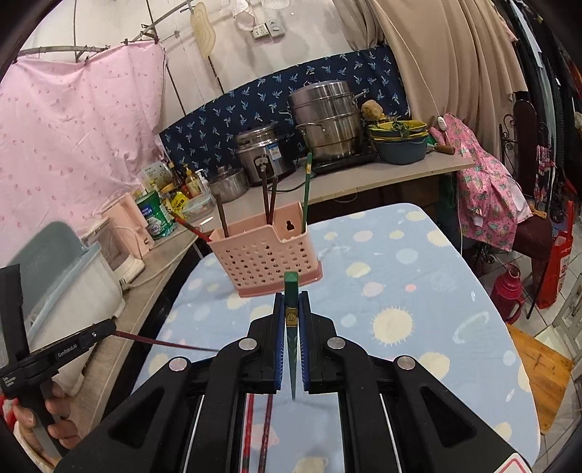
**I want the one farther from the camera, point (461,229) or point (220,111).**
point (220,111)

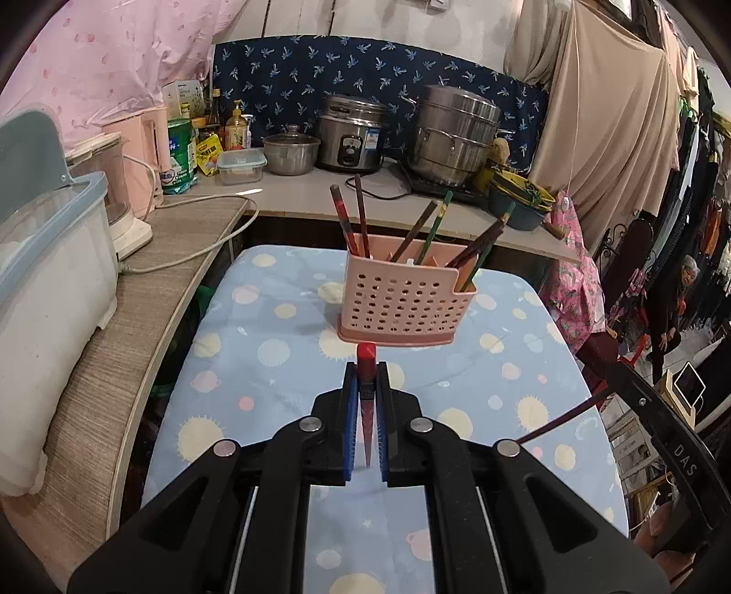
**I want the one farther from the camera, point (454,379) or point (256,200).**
point (256,200)

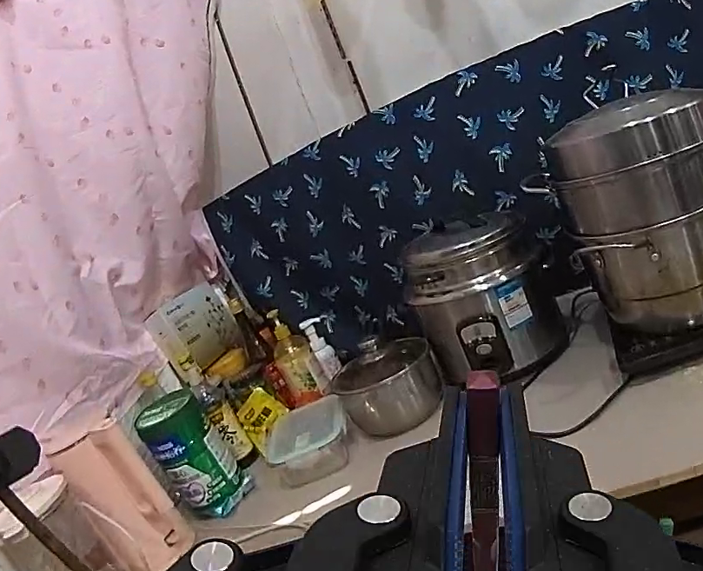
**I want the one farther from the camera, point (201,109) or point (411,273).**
point (201,109)

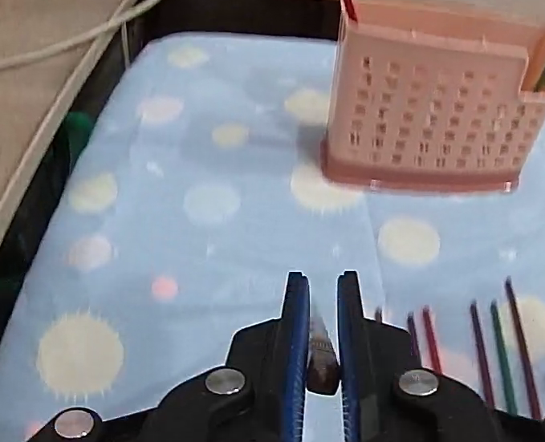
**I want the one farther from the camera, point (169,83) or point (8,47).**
point (169,83)

